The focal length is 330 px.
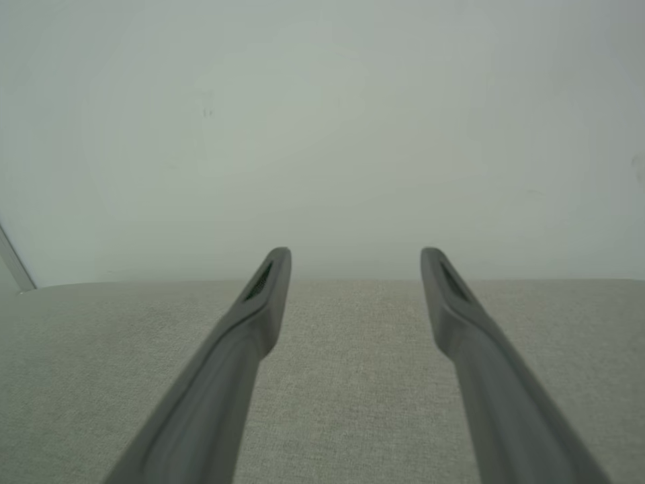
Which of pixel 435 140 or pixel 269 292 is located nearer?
pixel 269 292

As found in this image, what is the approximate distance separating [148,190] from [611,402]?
0.79 metres

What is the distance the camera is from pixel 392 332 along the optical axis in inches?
13.70

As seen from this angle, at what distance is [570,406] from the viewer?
236 mm

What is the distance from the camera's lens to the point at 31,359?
401 mm

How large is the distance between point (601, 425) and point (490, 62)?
477 mm

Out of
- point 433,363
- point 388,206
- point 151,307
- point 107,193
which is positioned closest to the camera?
point 433,363

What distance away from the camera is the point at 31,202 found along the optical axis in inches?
32.04

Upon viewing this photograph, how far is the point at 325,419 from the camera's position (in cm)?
26.4

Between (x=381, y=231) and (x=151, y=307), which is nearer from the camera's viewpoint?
(x=151, y=307)

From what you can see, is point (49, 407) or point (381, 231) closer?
point (49, 407)

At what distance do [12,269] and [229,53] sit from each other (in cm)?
82.9

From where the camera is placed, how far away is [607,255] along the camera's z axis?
52.8cm

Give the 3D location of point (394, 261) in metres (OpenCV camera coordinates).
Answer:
(0.141, 0.039, 0.636)

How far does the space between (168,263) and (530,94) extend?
0.79 meters

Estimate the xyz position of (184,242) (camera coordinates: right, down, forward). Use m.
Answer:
(-0.300, 0.000, 0.743)

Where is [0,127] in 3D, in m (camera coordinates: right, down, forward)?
(-0.709, -0.252, 0.744)

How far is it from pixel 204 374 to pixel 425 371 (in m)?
0.27

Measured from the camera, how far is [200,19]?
1.805 feet

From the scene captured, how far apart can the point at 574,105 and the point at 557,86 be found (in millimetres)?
40

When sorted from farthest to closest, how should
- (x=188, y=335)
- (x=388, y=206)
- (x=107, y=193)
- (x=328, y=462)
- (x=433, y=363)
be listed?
1. (x=107, y=193)
2. (x=388, y=206)
3. (x=188, y=335)
4. (x=433, y=363)
5. (x=328, y=462)

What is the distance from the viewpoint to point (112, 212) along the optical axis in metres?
0.76

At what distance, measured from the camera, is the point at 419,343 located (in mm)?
325
